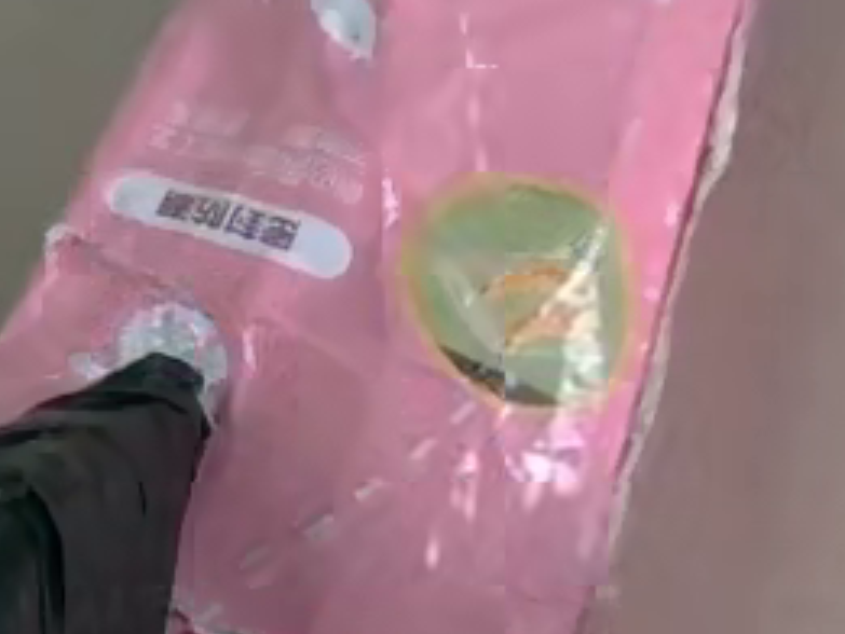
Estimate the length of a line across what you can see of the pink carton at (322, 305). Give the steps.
Real size ≈ 5.3 cm
Edge pixels: (55, 229), (647, 398)
Apparent size = sqrt((647 - 55)^2 + (398 - 229)^2) = 616 px
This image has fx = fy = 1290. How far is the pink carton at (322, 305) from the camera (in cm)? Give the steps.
Depth = focal length * real size / apparent size = 1290 * 5.3 / 616 = 11.1 cm
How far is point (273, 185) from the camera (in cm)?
11.3
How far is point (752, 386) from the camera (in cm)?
15.7
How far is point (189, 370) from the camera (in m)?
0.105
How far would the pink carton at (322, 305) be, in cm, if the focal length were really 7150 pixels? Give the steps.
Depth = focal length * real size / apparent size = 7150 * 5.3 / 616 = 61.5 cm
